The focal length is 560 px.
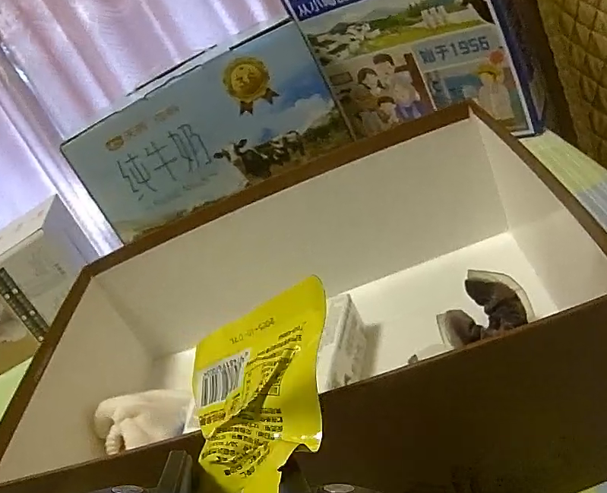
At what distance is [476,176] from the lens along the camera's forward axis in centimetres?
42.5

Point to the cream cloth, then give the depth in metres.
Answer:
(140, 419), 0.359 metres

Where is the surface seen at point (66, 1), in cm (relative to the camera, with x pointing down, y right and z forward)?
(-67.9, -60.4, 133.9)

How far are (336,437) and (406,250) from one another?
0.852 ft

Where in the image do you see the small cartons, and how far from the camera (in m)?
[345, 343], 0.373 m

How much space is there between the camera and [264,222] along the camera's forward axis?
443 mm

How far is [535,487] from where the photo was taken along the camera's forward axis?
23.9cm

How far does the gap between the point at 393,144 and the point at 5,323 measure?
0.49 m

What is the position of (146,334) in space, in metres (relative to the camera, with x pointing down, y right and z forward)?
(0.078, -0.140, 0.493)

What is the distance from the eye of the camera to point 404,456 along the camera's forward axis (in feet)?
0.73

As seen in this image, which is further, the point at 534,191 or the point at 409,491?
the point at 534,191

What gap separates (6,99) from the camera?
141.3 centimetres

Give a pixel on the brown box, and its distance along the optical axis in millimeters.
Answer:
(459, 412), 211 millimeters

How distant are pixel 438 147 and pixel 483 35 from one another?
0.20 meters

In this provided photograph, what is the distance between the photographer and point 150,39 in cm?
143.3

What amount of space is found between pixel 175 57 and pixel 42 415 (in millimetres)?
1298

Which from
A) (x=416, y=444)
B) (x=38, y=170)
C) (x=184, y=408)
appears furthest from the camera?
(x=38, y=170)

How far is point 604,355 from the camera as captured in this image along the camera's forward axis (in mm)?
199

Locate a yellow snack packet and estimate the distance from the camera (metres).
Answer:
[250,412], 0.131 metres

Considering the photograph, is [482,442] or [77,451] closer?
[482,442]

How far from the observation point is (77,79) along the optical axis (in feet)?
4.72
